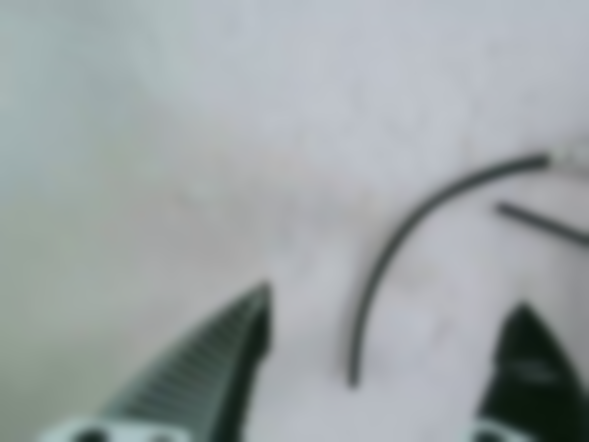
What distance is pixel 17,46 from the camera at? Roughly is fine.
The camera is separated from pixel 17,46 by 17 centimetres.
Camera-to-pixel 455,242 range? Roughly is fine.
Measured from the camera, pixel 455,242 is 16 centimetres away.
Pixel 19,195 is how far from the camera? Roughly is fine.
Looking through the camera, pixel 19,195 is about 17 centimetres away.
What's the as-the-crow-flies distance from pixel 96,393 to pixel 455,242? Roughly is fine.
Going straight from pixel 96,393 to pixel 455,242 covers 15 centimetres.
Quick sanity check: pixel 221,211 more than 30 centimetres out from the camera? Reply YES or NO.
NO.
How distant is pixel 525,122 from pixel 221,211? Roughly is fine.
Pixel 525,122 lies at a distance from pixel 221,211 of about 12 centimetres.
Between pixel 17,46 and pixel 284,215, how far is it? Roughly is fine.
The direct distance between pixel 284,215 and pixel 17,46 works out to 13 centimetres.
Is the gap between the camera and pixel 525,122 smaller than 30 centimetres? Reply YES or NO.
YES.
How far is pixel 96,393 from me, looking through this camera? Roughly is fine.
Relative to the camera, pixel 96,393 sits at a depth of 17 centimetres.
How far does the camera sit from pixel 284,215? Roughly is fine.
The depth at pixel 284,215 is 17 centimetres.
